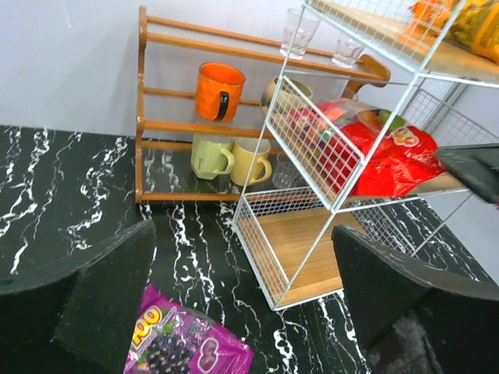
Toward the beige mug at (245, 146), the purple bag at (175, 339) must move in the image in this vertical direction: up.
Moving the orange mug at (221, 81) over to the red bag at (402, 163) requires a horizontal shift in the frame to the right.
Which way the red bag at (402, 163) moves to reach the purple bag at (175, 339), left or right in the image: left.
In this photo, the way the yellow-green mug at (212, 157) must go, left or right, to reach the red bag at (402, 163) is right.
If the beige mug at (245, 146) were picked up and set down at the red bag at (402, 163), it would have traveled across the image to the right.
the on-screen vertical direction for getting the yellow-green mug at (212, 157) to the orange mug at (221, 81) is up
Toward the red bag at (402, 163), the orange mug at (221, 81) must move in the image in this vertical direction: down.
